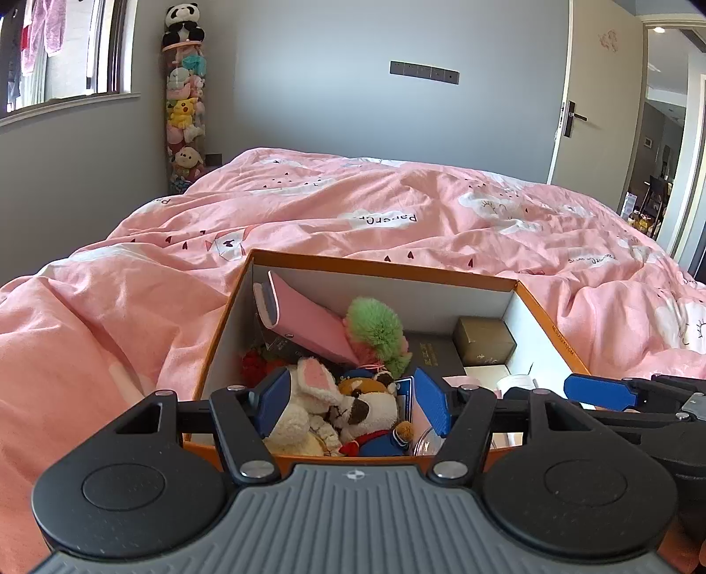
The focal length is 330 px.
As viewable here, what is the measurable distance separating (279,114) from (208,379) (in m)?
2.10

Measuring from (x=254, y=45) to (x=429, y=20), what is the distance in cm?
111.0

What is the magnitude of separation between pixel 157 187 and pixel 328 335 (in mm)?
2069

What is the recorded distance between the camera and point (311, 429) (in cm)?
21.6

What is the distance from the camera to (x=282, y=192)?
27.91 inches

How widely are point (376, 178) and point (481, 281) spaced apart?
1.735 feet

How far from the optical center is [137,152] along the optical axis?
147.6 centimetres

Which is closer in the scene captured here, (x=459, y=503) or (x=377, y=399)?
(x=459, y=503)

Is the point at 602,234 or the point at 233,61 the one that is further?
the point at 233,61

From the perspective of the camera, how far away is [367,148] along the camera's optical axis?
1.97m

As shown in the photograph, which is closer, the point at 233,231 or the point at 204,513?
the point at 204,513

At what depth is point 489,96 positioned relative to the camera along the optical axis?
5.582 feet

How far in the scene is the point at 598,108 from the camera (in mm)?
1518

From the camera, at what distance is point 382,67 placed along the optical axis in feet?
5.50

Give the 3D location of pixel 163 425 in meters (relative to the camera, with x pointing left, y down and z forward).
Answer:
(0.051, 0.035, 0.072)

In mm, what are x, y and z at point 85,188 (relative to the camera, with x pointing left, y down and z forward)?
(1293, -515, 1127)

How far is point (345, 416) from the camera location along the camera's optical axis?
0.23 m

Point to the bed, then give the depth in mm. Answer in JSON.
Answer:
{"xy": [133, 318], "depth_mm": 274}
